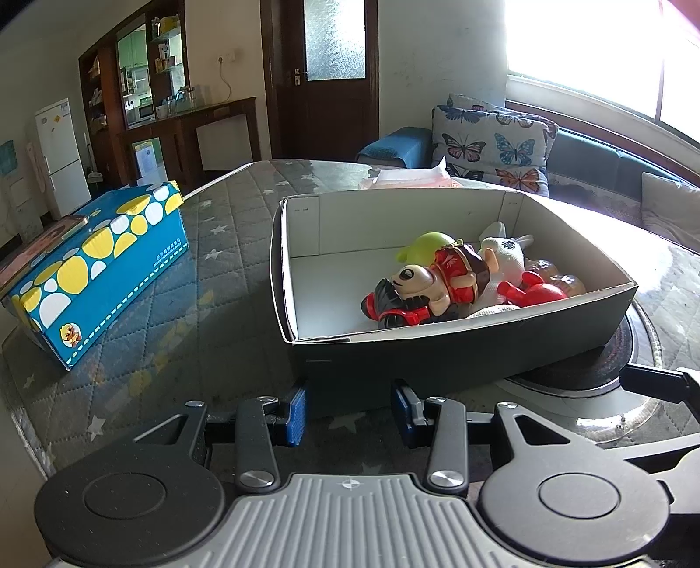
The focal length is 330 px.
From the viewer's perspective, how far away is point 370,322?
25.5 centimetres

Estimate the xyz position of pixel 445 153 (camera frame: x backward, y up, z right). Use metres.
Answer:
(-1.435, 0.758, 0.461)

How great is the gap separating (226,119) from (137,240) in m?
2.467

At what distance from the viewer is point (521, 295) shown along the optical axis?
0.218 m

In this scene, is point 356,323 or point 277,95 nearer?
point 356,323

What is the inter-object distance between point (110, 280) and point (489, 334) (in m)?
0.327

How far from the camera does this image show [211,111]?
1.706 meters

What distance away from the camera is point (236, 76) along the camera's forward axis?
1.895 m

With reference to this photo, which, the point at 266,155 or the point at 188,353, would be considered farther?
the point at 266,155

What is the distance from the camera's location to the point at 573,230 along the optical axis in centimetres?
26.5

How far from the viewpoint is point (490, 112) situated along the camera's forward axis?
1353mm

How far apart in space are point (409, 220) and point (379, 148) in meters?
1.050

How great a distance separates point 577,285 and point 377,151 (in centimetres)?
114.6

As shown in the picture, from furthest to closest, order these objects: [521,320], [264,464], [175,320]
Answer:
1. [175,320]
2. [521,320]
3. [264,464]

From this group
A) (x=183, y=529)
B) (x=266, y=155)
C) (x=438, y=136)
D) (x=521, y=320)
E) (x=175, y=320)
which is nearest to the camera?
(x=183, y=529)

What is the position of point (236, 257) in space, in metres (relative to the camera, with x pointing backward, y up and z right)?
(-0.352, 0.057, -0.131)

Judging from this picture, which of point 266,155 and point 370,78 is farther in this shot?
point 266,155

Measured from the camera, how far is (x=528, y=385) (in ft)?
0.696

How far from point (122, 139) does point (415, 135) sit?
2091mm

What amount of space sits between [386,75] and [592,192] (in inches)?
54.62

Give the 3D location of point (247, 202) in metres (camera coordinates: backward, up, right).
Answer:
(-0.483, 0.166, -0.167)

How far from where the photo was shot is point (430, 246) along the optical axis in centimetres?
25.9

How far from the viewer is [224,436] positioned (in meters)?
0.092
